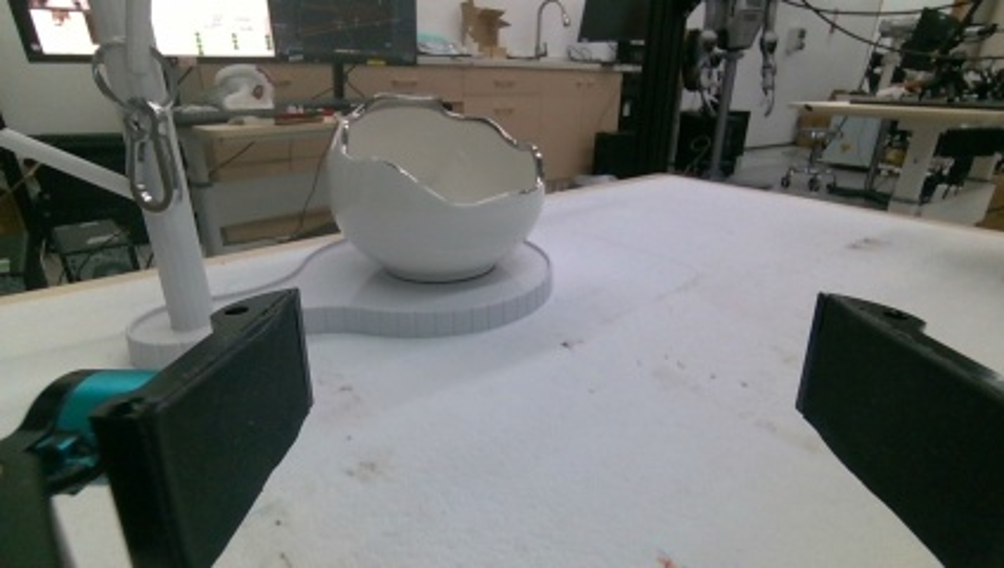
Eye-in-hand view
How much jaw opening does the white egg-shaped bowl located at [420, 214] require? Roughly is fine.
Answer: 12 cm
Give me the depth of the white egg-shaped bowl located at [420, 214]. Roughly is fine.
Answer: 28 cm
